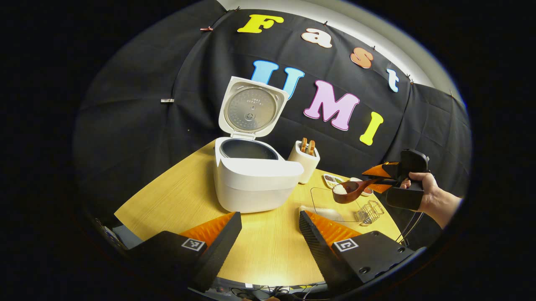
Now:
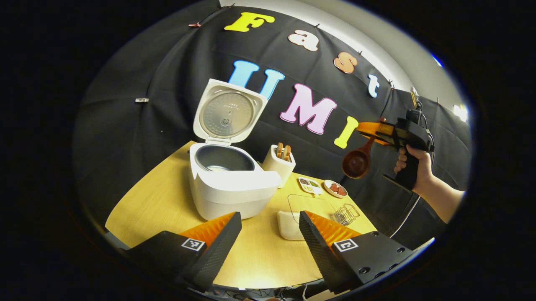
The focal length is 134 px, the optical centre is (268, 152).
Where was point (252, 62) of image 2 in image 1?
[271, 61]
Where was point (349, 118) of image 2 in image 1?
[373, 113]
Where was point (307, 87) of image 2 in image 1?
[327, 83]
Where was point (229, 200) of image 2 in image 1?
[250, 186]
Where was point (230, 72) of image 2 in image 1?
[251, 72]
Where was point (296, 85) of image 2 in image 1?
[317, 82]
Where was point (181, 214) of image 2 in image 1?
[201, 203]
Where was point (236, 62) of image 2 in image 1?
[255, 62]
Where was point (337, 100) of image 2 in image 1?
[359, 95]
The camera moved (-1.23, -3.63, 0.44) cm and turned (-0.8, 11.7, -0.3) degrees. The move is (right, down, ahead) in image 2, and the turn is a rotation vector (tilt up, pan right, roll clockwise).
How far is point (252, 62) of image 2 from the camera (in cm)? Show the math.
Match in image 1: (271, 61)
Lens distortion: too large to triangulate
Estimated depth ≈ 63.9 cm
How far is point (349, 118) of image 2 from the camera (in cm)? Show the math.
Match in image 1: (373, 113)
Lens distortion: too large to triangulate
Estimated depth ≈ 88.0 cm
